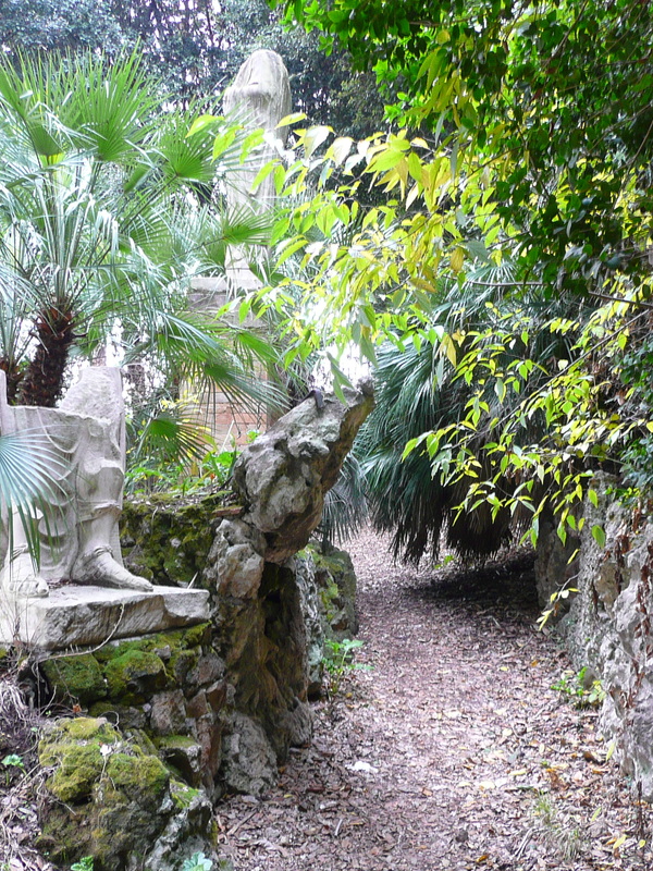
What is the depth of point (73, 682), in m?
3.99
